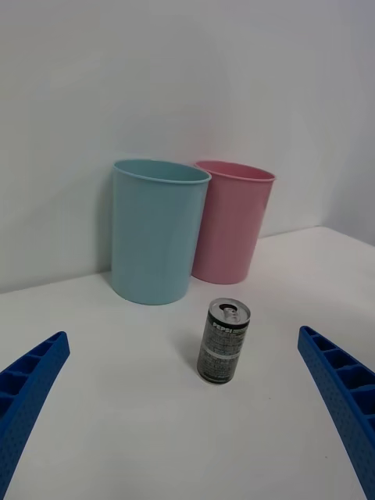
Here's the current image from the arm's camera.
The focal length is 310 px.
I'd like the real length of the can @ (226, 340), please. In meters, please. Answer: 0.112m
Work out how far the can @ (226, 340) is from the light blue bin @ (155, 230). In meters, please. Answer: 0.205m
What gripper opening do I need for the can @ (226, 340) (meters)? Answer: 0.052m
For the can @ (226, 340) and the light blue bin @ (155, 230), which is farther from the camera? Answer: The light blue bin
